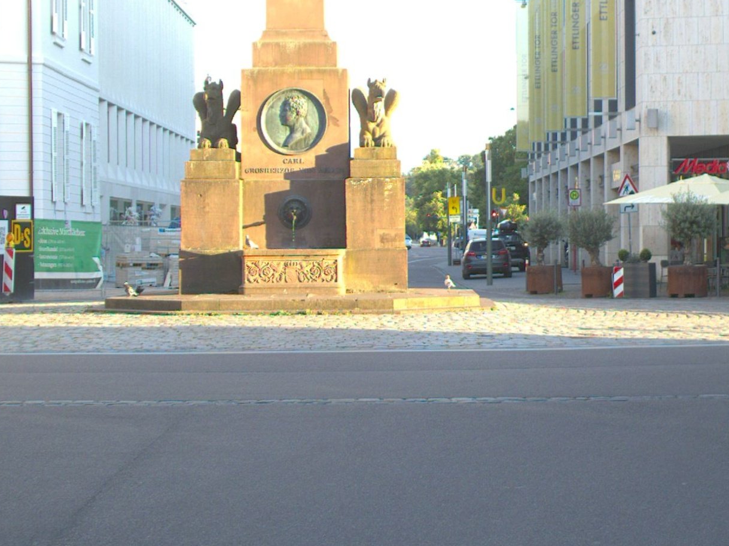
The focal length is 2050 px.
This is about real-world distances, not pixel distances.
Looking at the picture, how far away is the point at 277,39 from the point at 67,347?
33.5 feet

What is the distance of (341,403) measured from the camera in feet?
57.2

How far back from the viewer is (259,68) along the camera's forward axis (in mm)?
33061

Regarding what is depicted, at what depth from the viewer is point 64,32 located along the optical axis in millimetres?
59990

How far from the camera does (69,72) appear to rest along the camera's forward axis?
60834 mm

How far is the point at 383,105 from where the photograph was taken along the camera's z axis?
3375cm

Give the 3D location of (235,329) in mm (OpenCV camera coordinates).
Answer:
(-1714, 746, 27328)

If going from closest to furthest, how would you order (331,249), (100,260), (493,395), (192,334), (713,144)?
(493,395) < (192,334) < (331,249) < (100,260) < (713,144)

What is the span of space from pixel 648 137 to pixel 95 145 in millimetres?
17618

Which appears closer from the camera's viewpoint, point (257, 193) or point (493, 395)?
point (493, 395)

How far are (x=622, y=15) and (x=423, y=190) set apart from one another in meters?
33.5

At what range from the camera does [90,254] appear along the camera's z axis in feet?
171

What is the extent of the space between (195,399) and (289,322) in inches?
406

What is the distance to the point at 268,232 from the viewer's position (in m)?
33.1

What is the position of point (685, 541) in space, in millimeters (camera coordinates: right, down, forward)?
(1561, 1299, 9952)

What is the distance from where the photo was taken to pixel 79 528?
1014cm

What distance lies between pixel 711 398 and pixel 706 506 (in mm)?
6956

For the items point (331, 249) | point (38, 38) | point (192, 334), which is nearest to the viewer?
point (192, 334)

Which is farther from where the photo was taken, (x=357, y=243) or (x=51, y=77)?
(x=51, y=77)

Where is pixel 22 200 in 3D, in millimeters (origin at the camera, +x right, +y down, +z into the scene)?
(-8166, -1718, 49156)

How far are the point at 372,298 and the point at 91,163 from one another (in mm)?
35252

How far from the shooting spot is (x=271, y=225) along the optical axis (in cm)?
3315
